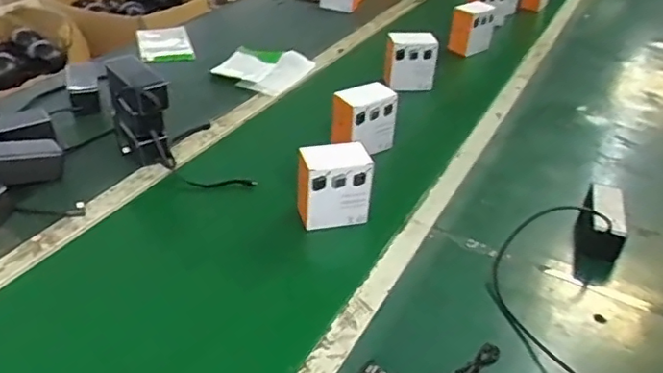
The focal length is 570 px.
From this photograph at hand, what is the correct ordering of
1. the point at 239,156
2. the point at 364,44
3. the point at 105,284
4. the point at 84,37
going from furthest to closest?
the point at 84,37 → the point at 364,44 → the point at 105,284 → the point at 239,156

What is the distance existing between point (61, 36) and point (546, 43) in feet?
5.431

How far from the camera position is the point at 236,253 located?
3.369 feet

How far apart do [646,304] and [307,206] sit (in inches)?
18.93

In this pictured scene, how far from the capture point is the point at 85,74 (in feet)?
3.575

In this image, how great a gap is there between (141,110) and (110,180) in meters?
0.136

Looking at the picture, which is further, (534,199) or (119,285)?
(119,285)

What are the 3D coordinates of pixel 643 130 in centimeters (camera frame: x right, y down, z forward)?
(62.9, -11.3, 115.8)

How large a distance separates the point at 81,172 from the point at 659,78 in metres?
1.208

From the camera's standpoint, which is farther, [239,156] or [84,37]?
[84,37]

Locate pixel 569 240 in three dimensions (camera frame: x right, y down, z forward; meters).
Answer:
(0.341, 0.078, 0.823)

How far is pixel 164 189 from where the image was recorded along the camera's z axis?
98.9 cm

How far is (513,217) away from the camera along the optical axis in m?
0.937

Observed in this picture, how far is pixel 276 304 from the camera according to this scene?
1052mm

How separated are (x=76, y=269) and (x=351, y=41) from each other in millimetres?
835

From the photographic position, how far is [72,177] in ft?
3.137

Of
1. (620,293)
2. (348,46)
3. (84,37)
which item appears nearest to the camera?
(620,293)

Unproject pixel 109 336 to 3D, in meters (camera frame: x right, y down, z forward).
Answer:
(-0.418, 0.282, 1.078)

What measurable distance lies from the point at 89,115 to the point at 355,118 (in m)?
0.505

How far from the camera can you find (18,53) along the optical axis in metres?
1.910

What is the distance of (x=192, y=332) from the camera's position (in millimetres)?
1090

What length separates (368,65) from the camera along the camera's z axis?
48.69 inches

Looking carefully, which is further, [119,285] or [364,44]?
[364,44]
